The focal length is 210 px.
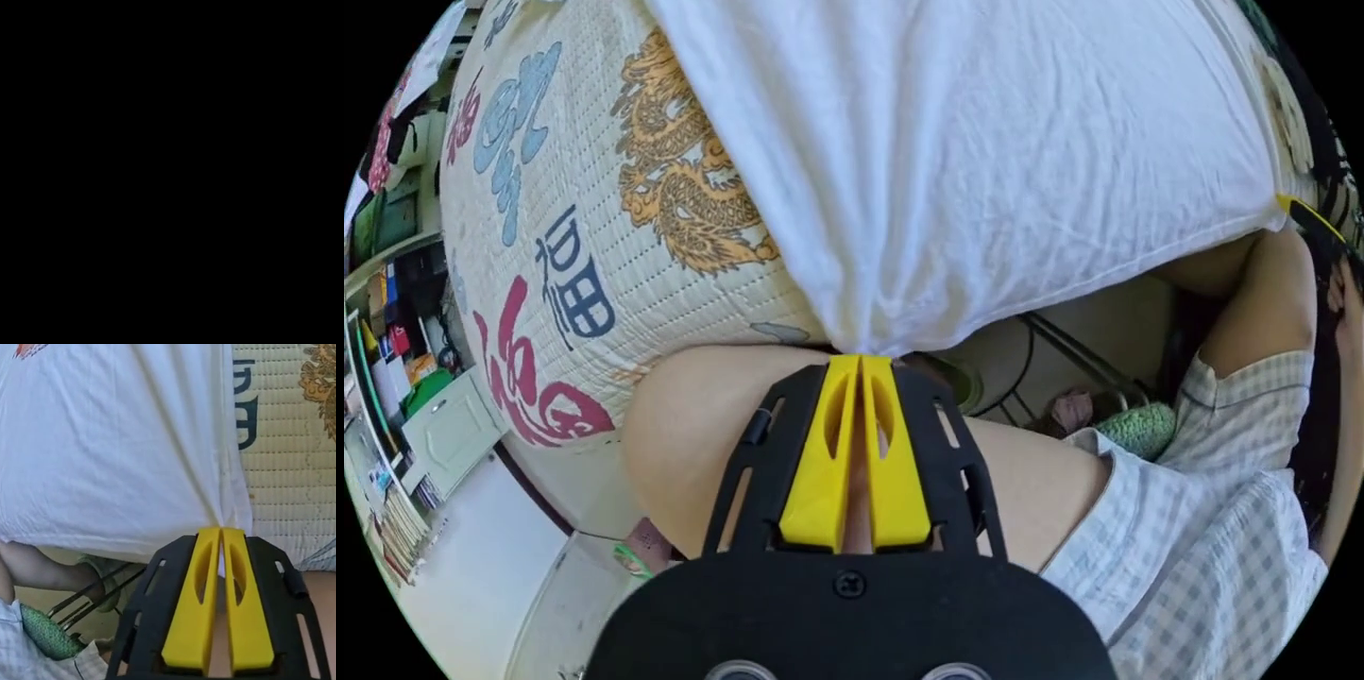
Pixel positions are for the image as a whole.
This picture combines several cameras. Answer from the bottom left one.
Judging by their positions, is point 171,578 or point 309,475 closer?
point 171,578

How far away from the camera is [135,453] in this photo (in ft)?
0.687

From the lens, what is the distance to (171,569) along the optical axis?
0.295 ft

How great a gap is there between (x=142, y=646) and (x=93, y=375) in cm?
27.5

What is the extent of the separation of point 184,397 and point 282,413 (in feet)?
0.289

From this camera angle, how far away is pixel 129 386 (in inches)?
8.16

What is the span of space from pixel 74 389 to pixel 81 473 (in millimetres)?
108

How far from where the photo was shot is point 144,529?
217 mm

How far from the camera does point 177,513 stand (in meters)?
0.199

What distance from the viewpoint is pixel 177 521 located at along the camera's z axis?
201mm

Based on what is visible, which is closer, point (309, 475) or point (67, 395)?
point (309, 475)

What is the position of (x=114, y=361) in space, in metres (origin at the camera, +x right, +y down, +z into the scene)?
(-0.069, -0.168, 0.213)

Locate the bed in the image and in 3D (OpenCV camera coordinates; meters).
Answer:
(312, 415), at (0.110, -0.082, 0.135)

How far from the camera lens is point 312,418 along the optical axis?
0.445 feet

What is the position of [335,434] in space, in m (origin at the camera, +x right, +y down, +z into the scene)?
(0.128, -0.068, 0.129)

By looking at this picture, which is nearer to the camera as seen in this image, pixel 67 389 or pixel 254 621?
pixel 254 621

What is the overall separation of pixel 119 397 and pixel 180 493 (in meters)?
0.124

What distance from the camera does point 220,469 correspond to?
176 mm
